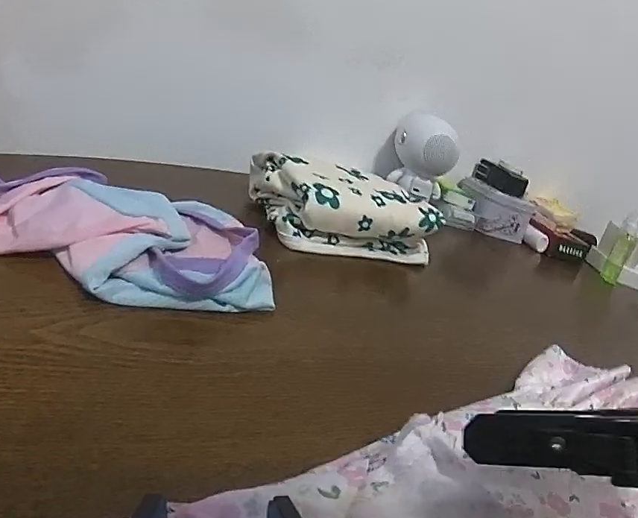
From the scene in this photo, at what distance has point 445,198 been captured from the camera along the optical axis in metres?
0.748

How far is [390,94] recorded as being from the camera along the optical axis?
0.714 m

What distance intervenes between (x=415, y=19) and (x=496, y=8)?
0.145 meters

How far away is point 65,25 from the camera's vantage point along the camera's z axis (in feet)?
1.677

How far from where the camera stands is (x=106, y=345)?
265 mm

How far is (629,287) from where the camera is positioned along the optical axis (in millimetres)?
879

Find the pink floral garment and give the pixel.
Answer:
(517,510)

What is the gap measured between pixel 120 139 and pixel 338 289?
1.086ft

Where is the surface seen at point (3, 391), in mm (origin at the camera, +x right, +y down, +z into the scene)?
(-138, 54, 210)

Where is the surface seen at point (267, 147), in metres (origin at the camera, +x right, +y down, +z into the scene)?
(-0.059, -0.139, 0.675)

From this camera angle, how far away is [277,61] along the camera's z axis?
24.91 inches

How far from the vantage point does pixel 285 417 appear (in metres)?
0.259

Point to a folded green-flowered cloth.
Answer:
[349,209]

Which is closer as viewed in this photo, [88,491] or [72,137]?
[88,491]

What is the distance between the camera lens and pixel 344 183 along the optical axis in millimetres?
510

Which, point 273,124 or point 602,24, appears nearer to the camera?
point 273,124

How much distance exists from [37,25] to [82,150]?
155mm

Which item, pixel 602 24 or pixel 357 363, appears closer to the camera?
pixel 357 363

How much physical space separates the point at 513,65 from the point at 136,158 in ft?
1.841
